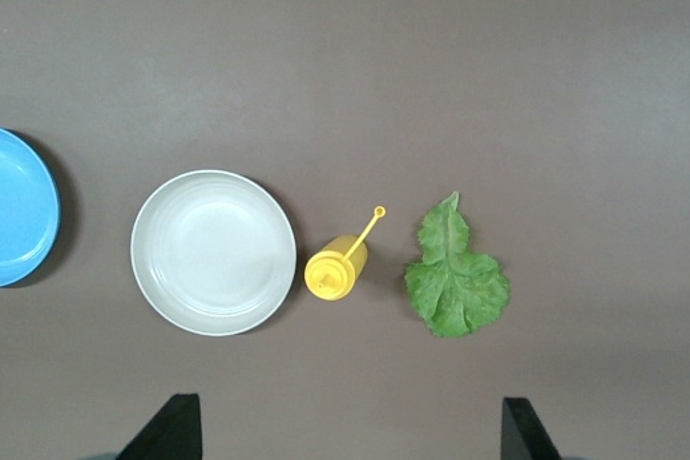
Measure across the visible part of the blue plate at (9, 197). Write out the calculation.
Actual span ≈ 18.1 cm
Edges: (10, 133), (10, 283)
Span in pixels = 283 - 133 = 150 px
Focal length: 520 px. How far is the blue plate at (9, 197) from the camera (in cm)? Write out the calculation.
Distance from the camera = focal length × actual span / span in pixels = 520 × 18.1 / 150 = 62.7 cm
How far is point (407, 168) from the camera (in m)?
0.61
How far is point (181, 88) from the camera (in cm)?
61.0
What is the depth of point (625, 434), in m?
0.63
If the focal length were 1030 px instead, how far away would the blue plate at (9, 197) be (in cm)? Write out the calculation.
Distance from the camera = focal length × actual span / span in pixels = 1030 × 18.1 / 150 = 124.3 cm
